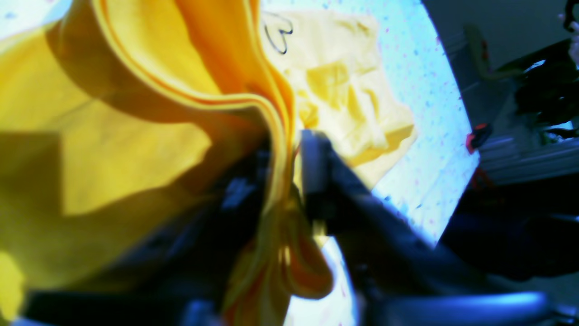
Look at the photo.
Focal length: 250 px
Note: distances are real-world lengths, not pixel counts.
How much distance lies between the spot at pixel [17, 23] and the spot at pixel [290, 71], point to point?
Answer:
roughly 17.1cm
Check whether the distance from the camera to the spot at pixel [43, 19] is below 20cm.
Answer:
Yes
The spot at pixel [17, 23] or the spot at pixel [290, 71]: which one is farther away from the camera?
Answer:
I'd go with the spot at pixel [290, 71].
